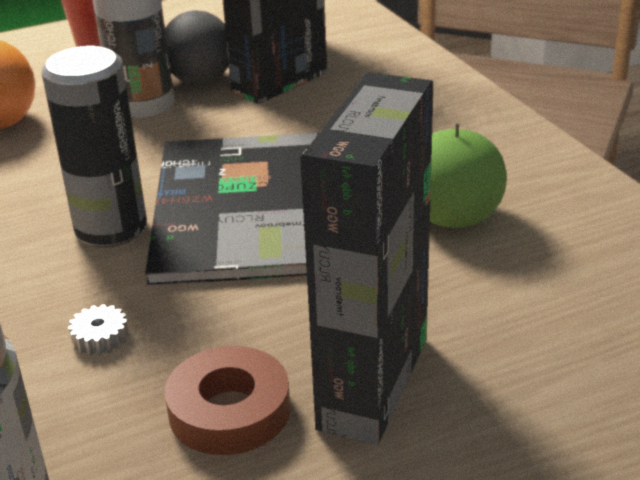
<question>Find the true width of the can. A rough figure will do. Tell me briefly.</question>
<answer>Maybe 51mm.</answer>
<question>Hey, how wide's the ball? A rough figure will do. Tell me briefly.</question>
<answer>Just about 51mm.</answer>
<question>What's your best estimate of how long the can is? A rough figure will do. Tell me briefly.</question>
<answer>Roughly 139mm at its longest.</answer>
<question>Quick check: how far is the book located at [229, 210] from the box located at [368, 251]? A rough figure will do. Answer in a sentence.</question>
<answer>It's about 275mm.</answer>
